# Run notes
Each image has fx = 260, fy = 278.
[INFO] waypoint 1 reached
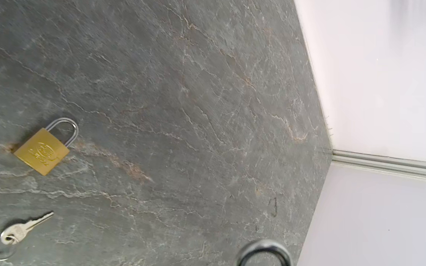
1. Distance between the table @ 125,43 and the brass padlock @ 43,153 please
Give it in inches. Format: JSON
{"result_in": 4.4}
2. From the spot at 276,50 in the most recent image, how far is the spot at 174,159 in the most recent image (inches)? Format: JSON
{"result_in": 10.6}
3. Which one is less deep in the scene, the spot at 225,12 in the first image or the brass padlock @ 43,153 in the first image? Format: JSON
{"result": "brass padlock @ 43,153 in the first image"}
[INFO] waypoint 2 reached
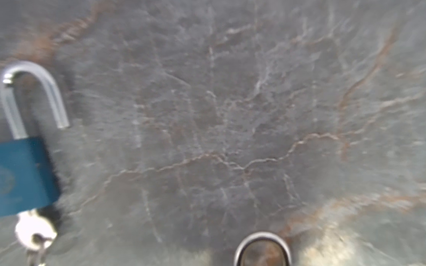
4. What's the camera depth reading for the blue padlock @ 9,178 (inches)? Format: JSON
{"result_in": 4.1}
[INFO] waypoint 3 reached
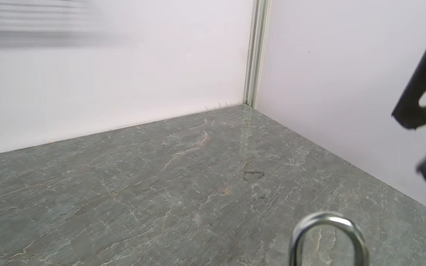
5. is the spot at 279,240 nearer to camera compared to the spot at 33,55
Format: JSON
{"result": true}
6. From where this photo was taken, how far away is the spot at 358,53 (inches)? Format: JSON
{"result_in": 21.8}
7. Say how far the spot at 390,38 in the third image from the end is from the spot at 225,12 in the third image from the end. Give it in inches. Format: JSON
{"result_in": 13.9}
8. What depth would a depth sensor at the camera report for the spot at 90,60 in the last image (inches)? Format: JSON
{"result_in": 23.5}
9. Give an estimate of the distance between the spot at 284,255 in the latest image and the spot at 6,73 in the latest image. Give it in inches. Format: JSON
{"result_in": 21.9}
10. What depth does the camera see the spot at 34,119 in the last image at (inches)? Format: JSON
{"result_in": 22.5}
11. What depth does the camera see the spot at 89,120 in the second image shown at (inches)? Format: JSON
{"result_in": 4.2}
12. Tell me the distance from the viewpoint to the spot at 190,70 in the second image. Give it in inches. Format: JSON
{"result_in": 3.8}
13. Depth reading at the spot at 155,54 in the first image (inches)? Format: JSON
{"result_in": 11.2}
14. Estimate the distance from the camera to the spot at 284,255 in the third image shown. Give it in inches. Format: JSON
{"result_in": 13.4}
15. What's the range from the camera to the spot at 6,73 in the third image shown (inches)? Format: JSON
{"result_in": 21.0}
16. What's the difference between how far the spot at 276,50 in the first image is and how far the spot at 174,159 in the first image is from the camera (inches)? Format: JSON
{"result_in": 5.6}
